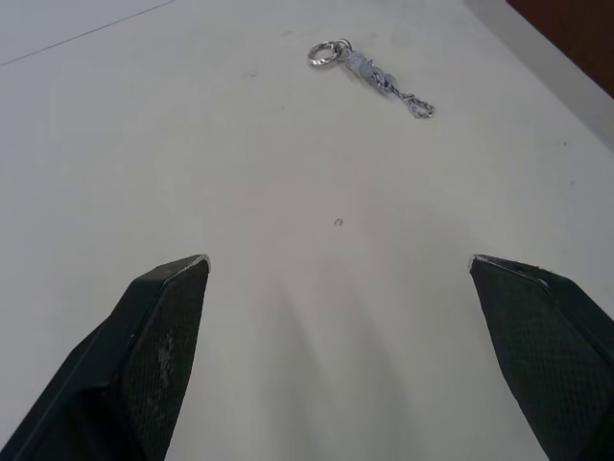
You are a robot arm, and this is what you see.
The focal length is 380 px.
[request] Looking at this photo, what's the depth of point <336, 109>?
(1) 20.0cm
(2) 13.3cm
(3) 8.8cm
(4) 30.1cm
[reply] 1
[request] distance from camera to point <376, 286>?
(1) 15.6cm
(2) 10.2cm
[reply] 1
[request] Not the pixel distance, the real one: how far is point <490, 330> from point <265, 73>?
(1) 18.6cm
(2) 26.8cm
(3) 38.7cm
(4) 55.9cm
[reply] 1
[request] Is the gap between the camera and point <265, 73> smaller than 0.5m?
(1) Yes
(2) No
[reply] 1
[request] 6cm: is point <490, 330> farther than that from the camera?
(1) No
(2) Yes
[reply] 2
